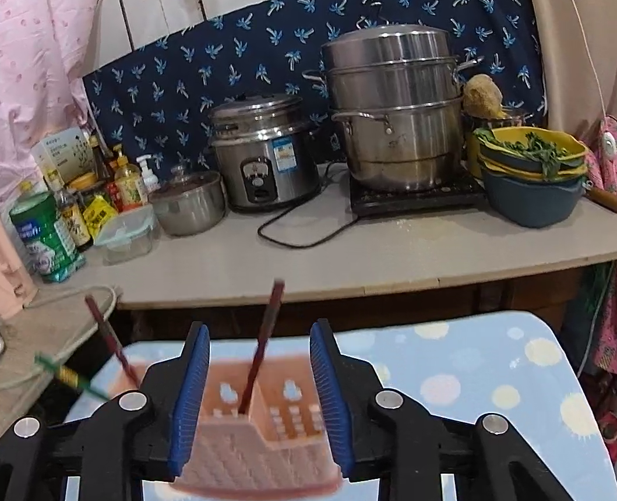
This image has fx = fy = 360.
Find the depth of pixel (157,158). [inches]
45.2 inches
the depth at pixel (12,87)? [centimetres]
68.9 centimetres
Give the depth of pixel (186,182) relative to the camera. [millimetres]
810 millimetres
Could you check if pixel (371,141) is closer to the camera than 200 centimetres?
Yes
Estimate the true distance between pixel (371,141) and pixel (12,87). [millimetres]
986 millimetres
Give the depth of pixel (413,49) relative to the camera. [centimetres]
55.4 centimetres
